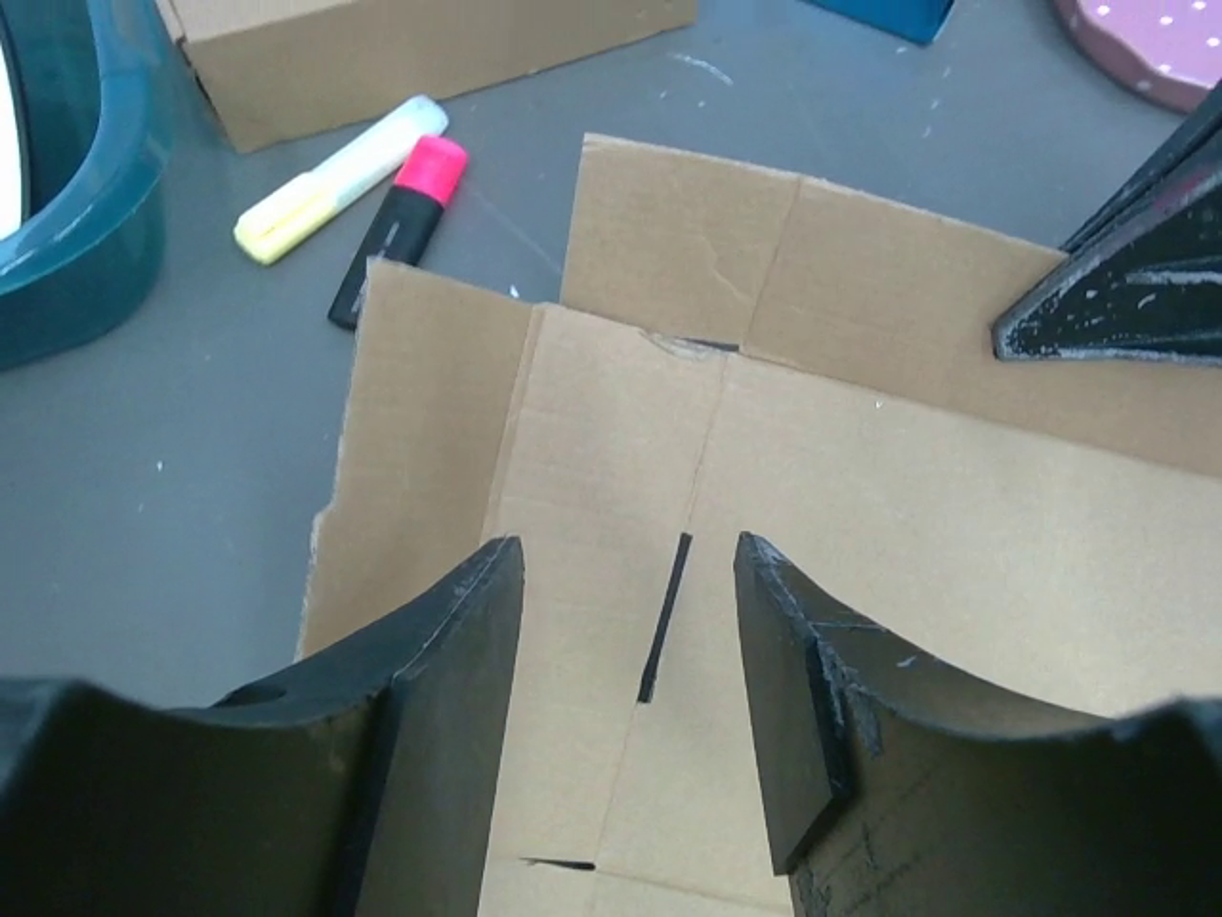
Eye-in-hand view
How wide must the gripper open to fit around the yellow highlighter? about 2.3 centimetres
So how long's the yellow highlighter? about 11.8 centimetres
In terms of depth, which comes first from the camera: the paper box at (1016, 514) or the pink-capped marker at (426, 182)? the paper box
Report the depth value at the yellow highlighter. about 33.7 centimetres
